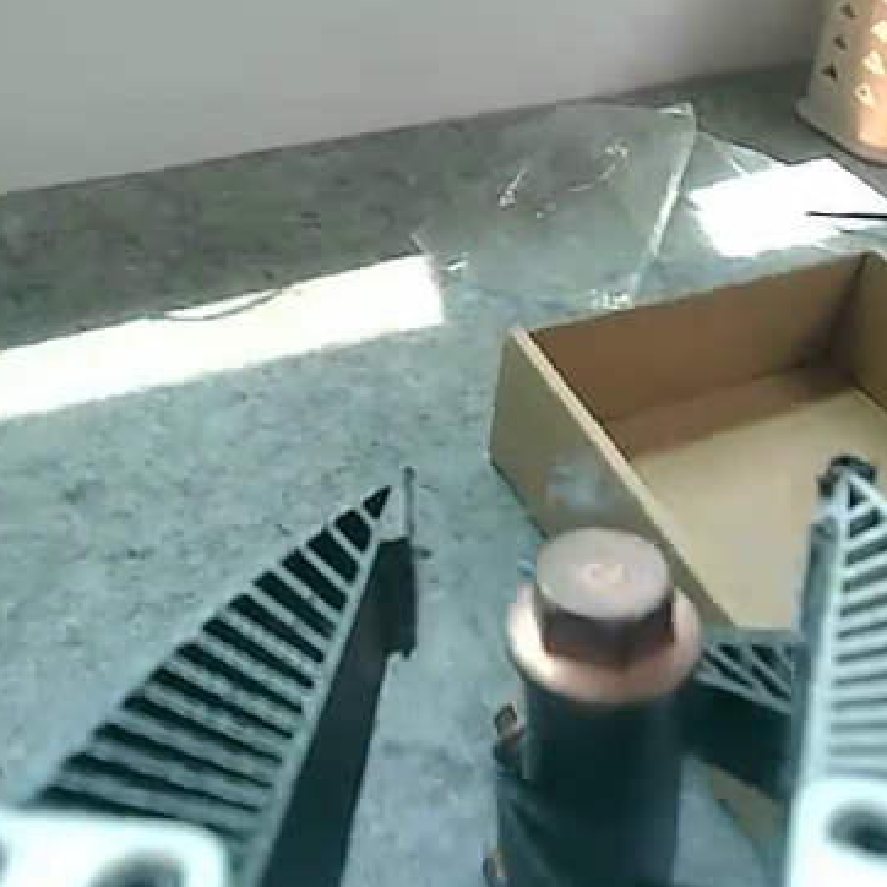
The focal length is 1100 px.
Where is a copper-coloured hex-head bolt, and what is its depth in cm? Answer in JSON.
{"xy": [606, 586], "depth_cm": 11.8}
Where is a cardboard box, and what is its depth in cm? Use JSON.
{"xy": [682, 425], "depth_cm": 38.3}
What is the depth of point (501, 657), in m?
0.300
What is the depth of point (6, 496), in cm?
32.7
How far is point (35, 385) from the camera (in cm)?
36.7
